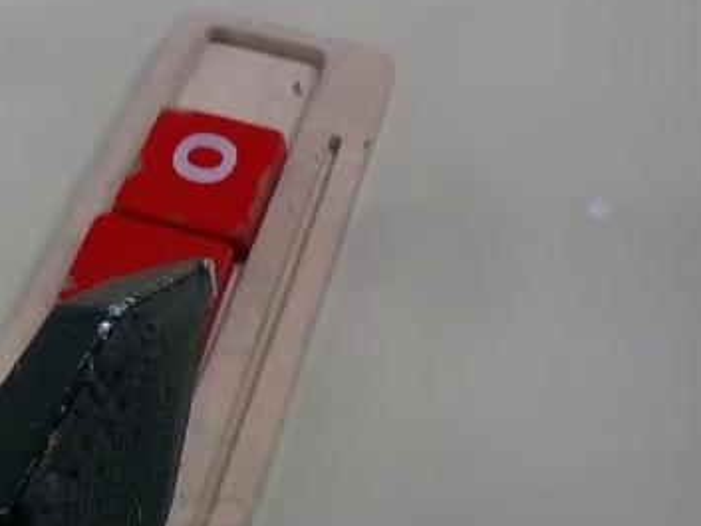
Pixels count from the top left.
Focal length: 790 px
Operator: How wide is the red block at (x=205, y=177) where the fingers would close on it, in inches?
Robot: 1.2 in
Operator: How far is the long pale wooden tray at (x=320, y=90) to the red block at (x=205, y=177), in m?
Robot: 0.042 m
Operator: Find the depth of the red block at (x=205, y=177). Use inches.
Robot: 6.9 in
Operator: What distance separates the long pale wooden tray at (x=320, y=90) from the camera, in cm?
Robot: 20.1 cm
